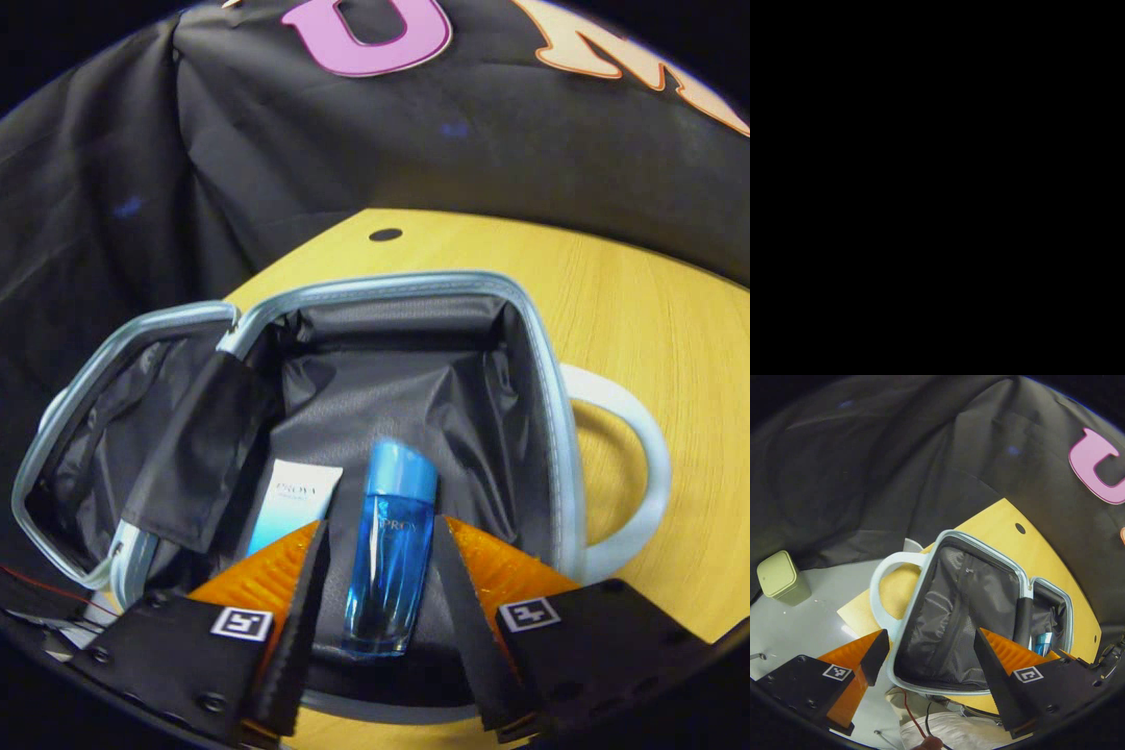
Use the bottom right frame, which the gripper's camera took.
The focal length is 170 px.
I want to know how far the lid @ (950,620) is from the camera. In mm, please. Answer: Approx. 239mm
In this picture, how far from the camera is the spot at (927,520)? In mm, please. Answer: Approx. 964mm
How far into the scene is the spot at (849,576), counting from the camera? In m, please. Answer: Approx. 0.855m
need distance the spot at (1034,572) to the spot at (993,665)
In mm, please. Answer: Approx. 486mm
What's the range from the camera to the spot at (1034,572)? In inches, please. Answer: Approx. 18.8in
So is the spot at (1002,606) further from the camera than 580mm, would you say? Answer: No
